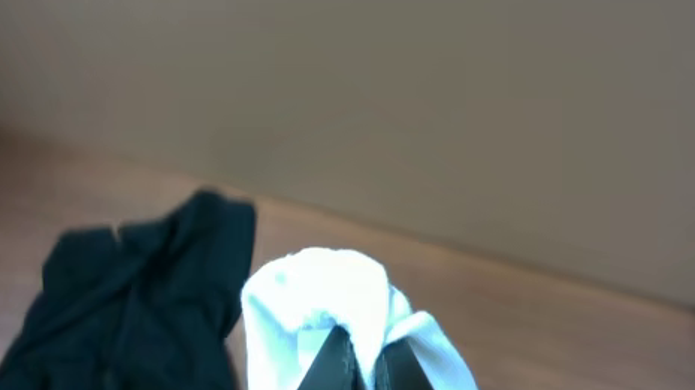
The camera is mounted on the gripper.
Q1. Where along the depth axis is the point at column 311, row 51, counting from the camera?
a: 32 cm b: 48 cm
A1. b

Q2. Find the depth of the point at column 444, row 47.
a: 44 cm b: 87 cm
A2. a

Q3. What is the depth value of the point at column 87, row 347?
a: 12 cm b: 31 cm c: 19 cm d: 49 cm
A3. d

